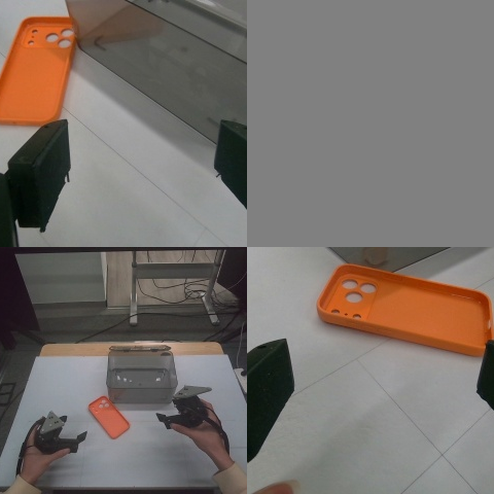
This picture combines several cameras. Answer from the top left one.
Checking the case @ <32, 70> against the spot at <153, 163>, the one with less depth is the spot at <153, 163>.
The straight-line distance between the case @ <32, 70> and the spot at <120, 113> is 12 cm.
When the spot at <222, 15> and the box @ <207, 57> are compared by distance to the camera, the closer is the box @ <207, 57>.
The spot at <45, 14> lies at roughly 31 cm from the camera.
In this image, the depth of the spot at <116, 82> is roughly 25 cm.
